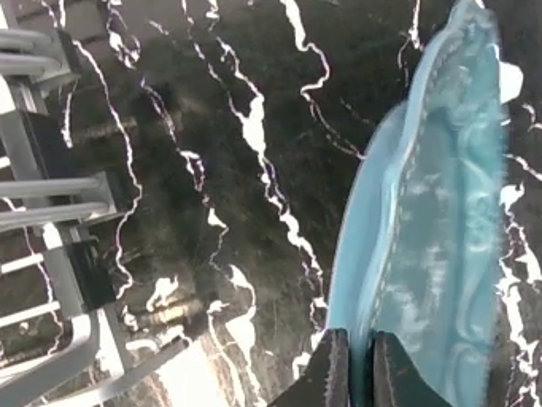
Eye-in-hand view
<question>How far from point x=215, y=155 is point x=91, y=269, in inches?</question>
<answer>3.7in</answer>
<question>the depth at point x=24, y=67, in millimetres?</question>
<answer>268mm</answer>
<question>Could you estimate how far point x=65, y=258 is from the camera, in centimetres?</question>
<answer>26.3cm</answer>
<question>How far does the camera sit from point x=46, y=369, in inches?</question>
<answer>9.1in</answer>
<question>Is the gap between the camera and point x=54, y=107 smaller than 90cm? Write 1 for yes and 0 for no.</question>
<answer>1</answer>
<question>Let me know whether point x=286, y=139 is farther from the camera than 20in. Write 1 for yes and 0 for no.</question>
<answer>0</answer>
